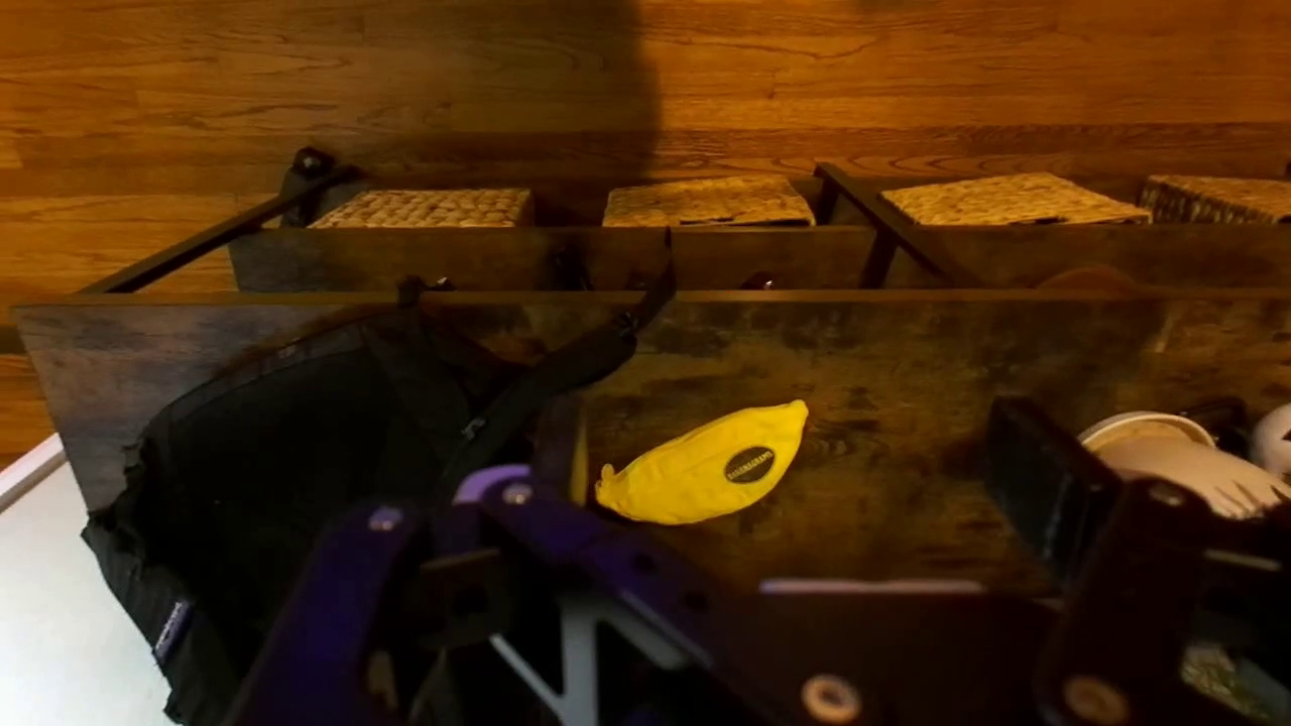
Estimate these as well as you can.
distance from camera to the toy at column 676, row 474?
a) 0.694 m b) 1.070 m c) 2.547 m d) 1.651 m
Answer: a)
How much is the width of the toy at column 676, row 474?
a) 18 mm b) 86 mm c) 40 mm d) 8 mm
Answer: b)
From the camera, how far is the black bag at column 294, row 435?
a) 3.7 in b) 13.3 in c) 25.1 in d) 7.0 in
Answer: c)
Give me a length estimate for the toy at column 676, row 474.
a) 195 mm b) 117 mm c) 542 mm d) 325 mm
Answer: a)
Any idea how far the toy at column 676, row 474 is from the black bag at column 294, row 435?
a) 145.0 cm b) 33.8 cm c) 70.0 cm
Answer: b)
